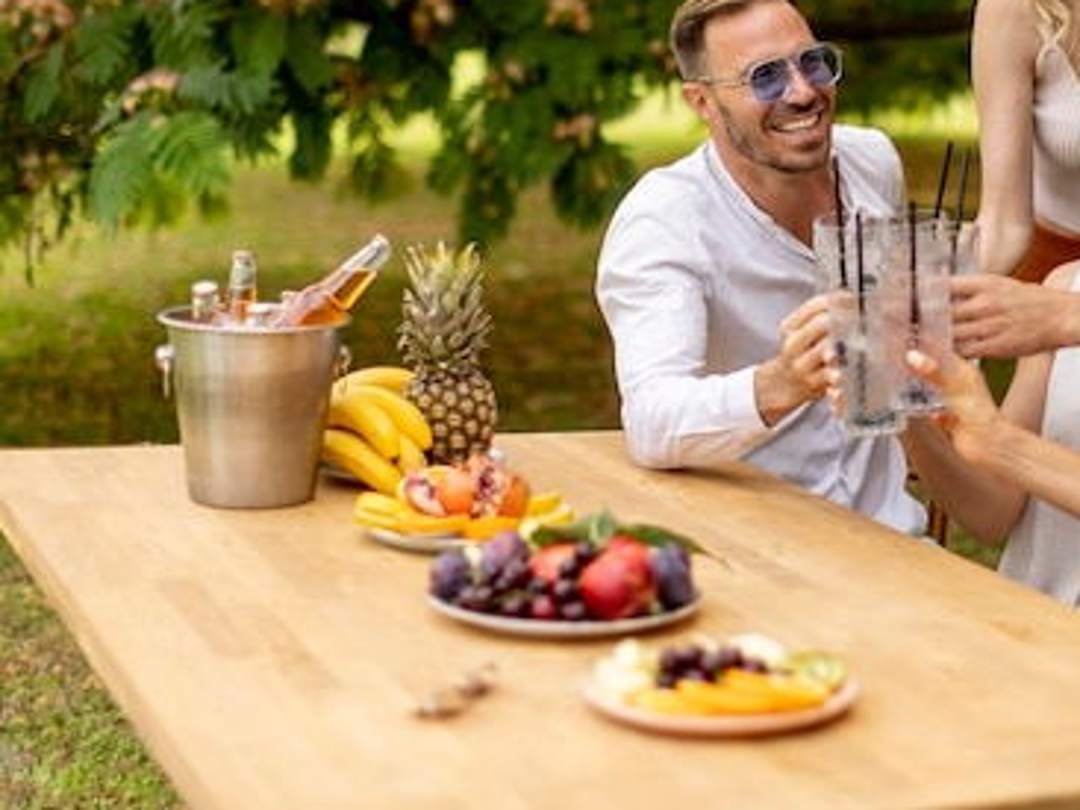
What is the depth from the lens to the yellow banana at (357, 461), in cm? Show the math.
Edge pixels: (322, 440), (401, 479)
Actual size across the view: about 11.9 cm
Size in the image = sqrt((401 - 322)^2 + (479 - 440)^2) = 88 px
Focal length: about 2430 px
Distance from the camera = focal length * actual size / size in the image = 2430 * 11.9 / 88 = 328.6 cm
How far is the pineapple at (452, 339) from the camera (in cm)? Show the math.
Edge pixels: (437, 241), (455, 463)
Actual size across the view: about 31.4 cm
Size in the image = sqrt((455 - 437)^2 + (463 - 241)^2) = 223 px
Distance from the camera = focal length * actual size / size in the image = 2430 * 31.4 / 223 = 342.2 cm
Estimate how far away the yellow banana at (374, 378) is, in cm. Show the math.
Edge pixels: (340, 378), (408, 385)
Actual size across the view: about 9.9 cm
Size in the image = sqrt((408 - 340)^2 + (385 - 378)^2) = 68 px
Distance from the camera = focal length * actual size / size in the image = 2430 * 9.9 / 68 = 353.8 cm
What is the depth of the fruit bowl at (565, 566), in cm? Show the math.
Edge pixels: (429, 583), (694, 568)
Actual size across the view: about 28.0 cm
Size in the image = sqrt((694 - 429)^2 + (583 - 568)^2) = 265 px
Distance from the camera = focal length * actual size / size in the image = 2430 * 28.0 / 265 = 256.8 cm
